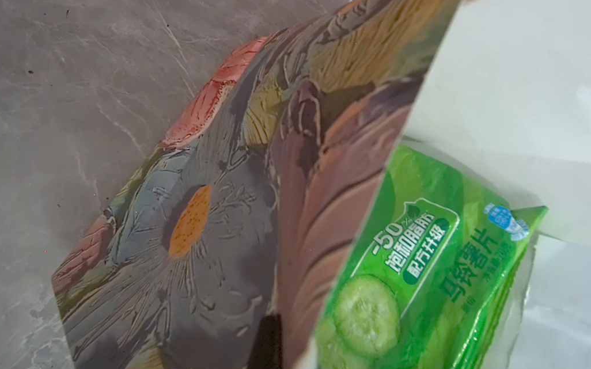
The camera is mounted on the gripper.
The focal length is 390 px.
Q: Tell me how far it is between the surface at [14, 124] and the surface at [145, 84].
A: 11.0 cm
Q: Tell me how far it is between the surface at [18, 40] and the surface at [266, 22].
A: 23.3 cm
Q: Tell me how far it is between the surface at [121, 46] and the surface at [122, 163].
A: 10.8 cm
